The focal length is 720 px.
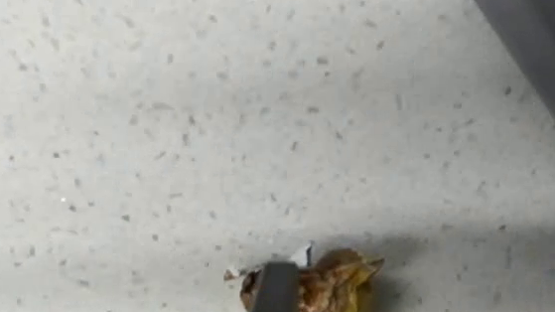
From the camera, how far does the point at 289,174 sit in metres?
0.236

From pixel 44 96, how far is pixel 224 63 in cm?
5.8

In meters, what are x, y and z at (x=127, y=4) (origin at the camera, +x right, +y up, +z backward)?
(-0.043, 0.043, -0.219)

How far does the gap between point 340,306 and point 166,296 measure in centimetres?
7.0

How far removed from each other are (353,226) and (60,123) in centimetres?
9.9

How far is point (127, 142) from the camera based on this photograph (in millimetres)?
238

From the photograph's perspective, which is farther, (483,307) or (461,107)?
(483,307)

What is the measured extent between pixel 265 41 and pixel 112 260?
0.097m

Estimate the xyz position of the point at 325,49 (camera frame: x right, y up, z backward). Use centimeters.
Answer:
(1.4, 3.1, -21.7)

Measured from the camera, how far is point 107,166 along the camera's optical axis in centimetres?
24.2

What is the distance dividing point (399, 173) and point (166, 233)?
82mm

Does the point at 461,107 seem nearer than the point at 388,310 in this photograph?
Yes

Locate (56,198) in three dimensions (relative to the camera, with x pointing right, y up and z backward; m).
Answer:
(-0.073, -0.014, -0.249)

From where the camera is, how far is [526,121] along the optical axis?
0.219m

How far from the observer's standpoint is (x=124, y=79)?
22.9 centimetres

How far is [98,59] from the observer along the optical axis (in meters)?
0.227

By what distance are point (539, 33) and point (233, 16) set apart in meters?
0.087

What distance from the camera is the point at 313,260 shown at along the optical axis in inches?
9.75

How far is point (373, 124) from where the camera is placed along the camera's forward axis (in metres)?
0.225

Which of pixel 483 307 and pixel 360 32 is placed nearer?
pixel 360 32

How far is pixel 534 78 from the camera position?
19.5cm
